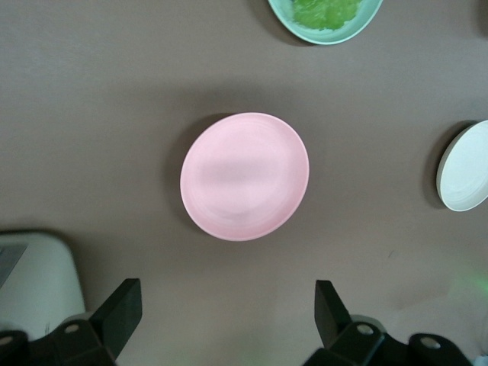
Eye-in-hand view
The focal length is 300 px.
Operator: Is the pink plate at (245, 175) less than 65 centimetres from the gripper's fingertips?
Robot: Yes
